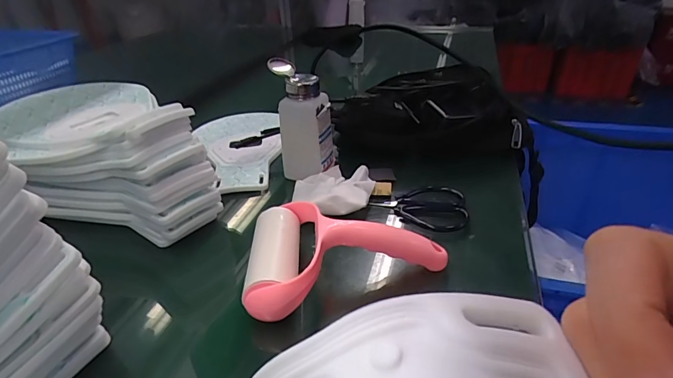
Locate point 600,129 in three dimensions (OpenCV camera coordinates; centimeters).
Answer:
(49.7, -11.2, 74.3)

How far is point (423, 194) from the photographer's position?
46.4 centimetres

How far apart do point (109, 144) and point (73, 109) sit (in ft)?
0.514

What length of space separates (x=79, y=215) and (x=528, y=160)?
0.573 metres

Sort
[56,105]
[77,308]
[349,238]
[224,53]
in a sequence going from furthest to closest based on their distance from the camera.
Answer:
[224,53], [56,105], [349,238], [77,308]

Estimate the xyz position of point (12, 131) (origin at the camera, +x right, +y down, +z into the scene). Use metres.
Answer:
(-0.339, -0.060, 0.412)

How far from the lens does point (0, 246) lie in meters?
0.201

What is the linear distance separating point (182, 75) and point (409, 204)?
162.2 centimetres

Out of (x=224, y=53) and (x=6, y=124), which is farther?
(x=224, y=53)

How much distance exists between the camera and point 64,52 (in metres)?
0.798

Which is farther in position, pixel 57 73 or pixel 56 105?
pixel 57 73

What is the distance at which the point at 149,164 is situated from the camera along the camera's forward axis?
35.5 cm

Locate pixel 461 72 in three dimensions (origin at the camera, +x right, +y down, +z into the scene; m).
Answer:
(0.170, -0.158, 0.537)

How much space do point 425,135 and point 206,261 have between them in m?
0.313

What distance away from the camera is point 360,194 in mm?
444

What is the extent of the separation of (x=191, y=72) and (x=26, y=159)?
146.2 centimetres

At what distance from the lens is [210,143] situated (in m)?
0.608

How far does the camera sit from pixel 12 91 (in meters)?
0.726

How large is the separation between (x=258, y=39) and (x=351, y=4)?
34.7cm

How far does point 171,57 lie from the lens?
1688 mm

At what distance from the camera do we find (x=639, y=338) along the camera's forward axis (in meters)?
0.086

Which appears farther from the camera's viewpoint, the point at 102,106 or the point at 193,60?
the point at 193,60

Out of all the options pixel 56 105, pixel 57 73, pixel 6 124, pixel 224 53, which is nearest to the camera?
pixel 6 124
